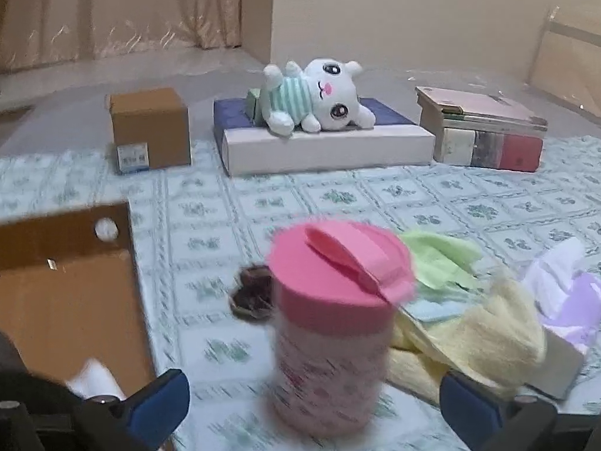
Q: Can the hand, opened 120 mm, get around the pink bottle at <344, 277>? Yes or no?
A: Yes.
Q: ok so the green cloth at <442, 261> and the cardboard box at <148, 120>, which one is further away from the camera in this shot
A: The cardboard box.
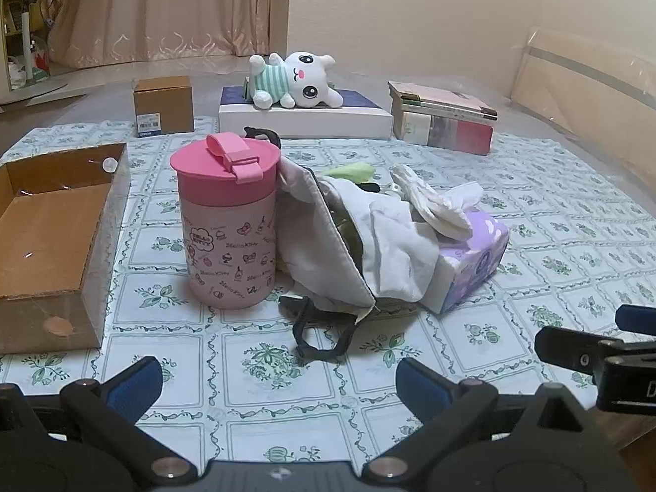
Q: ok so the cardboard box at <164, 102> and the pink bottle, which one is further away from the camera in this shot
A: The cardboard box.
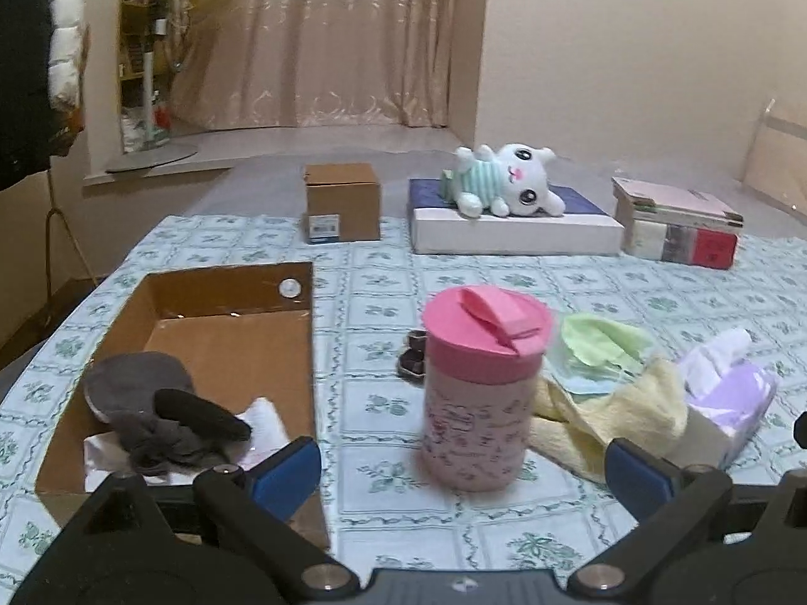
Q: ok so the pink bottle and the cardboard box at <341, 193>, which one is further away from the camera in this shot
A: The cardboard box.
